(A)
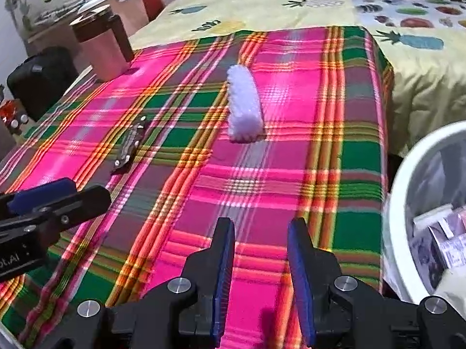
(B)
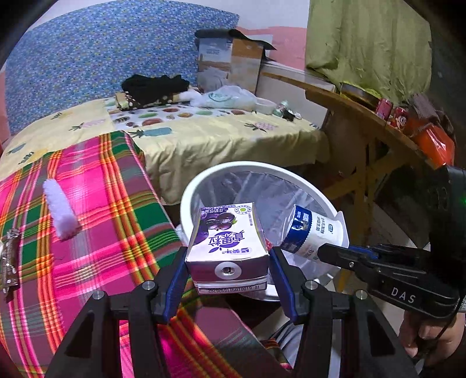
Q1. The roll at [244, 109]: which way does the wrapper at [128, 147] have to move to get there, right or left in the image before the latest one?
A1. right

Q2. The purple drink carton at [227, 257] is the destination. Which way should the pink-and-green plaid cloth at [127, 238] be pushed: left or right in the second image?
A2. right

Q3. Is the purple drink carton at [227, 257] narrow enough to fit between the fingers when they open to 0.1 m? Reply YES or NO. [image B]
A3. YES

